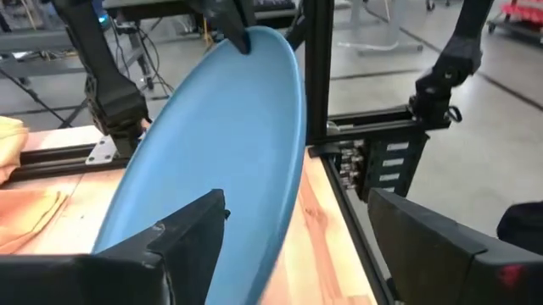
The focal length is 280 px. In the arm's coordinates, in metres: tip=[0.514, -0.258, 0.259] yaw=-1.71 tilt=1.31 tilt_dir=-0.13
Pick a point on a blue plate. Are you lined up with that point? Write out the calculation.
Blue plate: at (223, 143)
Where the gripper would land if lowered straight down: (299, 211)
Error right in the picture ≈ -0.046 m
Error up in the picture ≈ 0.083 m
Picture right, in the arm's axes = (cos(yaw), sin(yaw)) = (cos(-1.71), sin(-1.71)) = (-0.139, -0.990)
Picture up, in the arm's axes = (-sin(yaw), cos(yaw)) = (0.990, -0.139)
Move = error right * picture right + error up * picture up = -0.046 * (-0.139, -0.990) + 0.083 * (0.990, -0.139) = (0.089, 0.034) m
Target = tip + move = (0.514, -0.258) + (0.089, 0.034) = (0.603, -0.224) m
Distance to move = sqrt(0.089^2 + 0.034^2) = 0.095 m
Lined up (within 0.02 m)? 0.095 >= 0.02, so no
